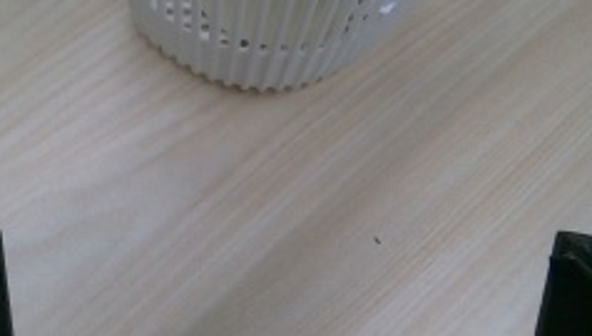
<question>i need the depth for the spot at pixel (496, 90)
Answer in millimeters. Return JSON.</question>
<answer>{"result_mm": 272}</answer>
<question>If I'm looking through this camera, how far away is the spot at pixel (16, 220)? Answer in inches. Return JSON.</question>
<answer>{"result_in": 7.8}</answer>
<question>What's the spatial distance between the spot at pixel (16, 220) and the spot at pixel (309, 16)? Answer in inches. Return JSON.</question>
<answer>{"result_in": 5.3}</answer>
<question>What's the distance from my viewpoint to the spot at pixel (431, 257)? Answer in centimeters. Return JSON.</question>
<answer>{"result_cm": 22.8}</answer>
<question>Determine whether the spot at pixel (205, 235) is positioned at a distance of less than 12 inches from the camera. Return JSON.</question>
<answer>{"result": true}</answer>
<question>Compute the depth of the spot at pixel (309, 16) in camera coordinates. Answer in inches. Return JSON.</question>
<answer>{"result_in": 7.8}</answer>
